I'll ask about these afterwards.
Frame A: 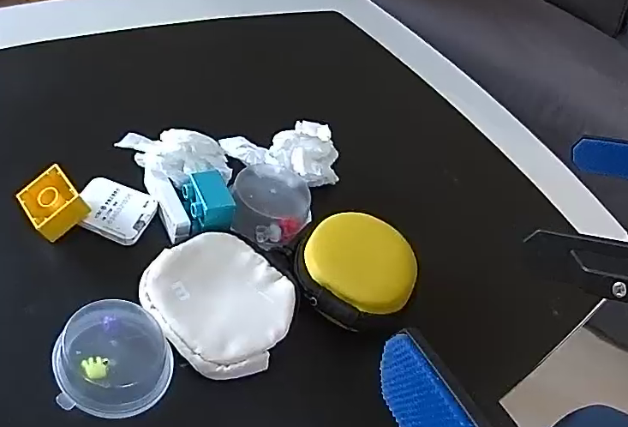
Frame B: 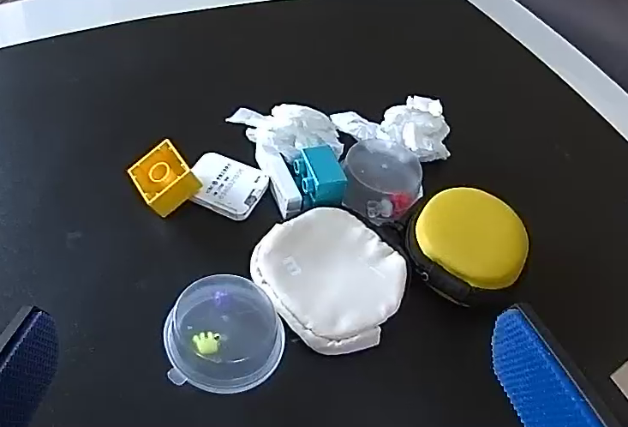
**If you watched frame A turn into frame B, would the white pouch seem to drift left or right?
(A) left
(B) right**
B

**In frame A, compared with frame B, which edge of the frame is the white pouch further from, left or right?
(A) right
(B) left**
A

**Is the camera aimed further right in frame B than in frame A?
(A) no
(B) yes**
A

